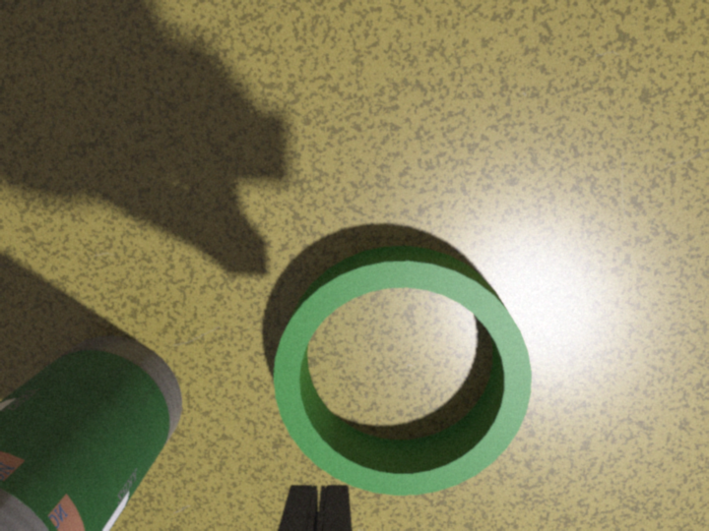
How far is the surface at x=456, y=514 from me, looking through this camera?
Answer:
25.3 cm
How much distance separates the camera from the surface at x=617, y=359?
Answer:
23.0 cm
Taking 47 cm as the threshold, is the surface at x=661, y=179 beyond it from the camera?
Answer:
no
